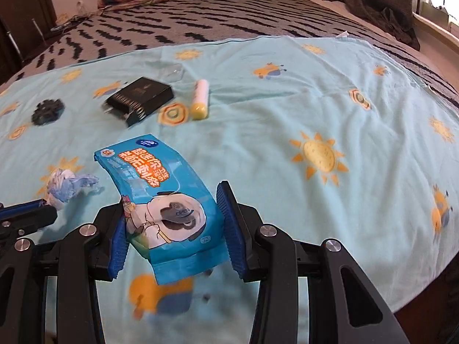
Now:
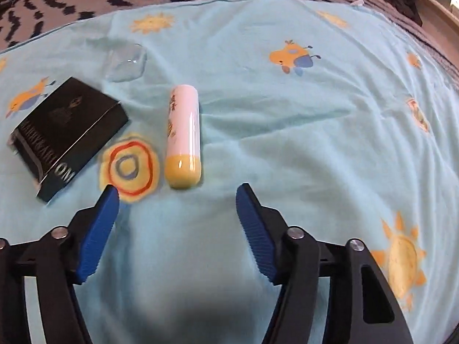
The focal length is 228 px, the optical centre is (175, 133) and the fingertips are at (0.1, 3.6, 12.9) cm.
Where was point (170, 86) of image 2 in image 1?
[196, 82]
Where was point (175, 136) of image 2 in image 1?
[196, 97]
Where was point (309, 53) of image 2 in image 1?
[279, 69]
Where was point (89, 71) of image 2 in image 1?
[150, 77]
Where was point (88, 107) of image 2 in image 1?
[154, 87]
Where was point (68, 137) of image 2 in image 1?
[144, 98]
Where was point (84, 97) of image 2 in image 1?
[151, 84]
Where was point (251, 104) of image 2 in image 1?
[236, 89]
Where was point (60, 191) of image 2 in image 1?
[136, 123]
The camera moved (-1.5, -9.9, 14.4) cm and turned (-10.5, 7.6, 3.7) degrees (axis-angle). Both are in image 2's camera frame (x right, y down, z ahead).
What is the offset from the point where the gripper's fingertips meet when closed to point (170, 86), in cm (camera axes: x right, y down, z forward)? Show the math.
Match in image 1: (196, 82)
Lens distortion: small
Corrected for the turn = (196, 82) rotated by (10.5, -7.6, -3.7) degrees = (161, 36)
Shift in y = 36 − 86 = -50 px
Pixels from centre = 36 − 133 = -97 px
Depth = (focal length × move down − pixels from centre × move ahead) ÷ shift = (228 × (-9.9) − (-97) × 14.4) ÷ (-50) = (-2257.2 − (-1396.8)) ÷ (-50) = -860.4 ÷ (-50) = 17.2 cm
Right of the camera = (x − centre x) × depth ÷ focal length = (170 − 175) × 17.2 ÷ 228 = -0.4 cm
Down from the camera = (y − centre y) × depth ÷ focal length = (86 − 133) × 17.2 ÷ 228 = -3.5 cm
From the fingertips = (right, down, depth) − fingertips = (-0.4, -3.5, 17.2) − (0.1, 3.6, 12.9) = (-0.5, -7.1, 4.3) cm
Would closing now pinch that exact spot? no
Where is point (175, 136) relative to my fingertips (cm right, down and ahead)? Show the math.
Match in image 1: (196, 97)
Lens distortion: small
Corrected for the turn = (196, 97) rotated by (10.5, -7.6, -3.7) degrees = (162, 52)
Shift in y = 52 − 136 = -84 px
Pixels from centre = 52 − 133 = -81 px
Depth = (focal length × move down − pixels from centre × move ahead) ÷ shift = (228 × (-9.9) − (-81) × 14.4) ÷ (-84) = (-2257.2 − (-1166.4)) ÷ (-84) = -1090.8 ÷ (-84) = 13.0 cm
Right of the camera = (x − centre x) × depth ÷ focal length = (175 − 175) × 13.0 ÷ 228 = 0.0 cm
Down from the camera = (y − centre y) × depth ÷ focal length = (136 − 133) × 13.0 ÷ 228 = 0.2 cm
From the fingertips = (right, down, depth) − fingertips = (0.0, 0.2, 13.0) − (0.1, 3.6, 12.9) = (-0.1, -3.4, 0.1) cm
Would closing now pinch that exact spot? no
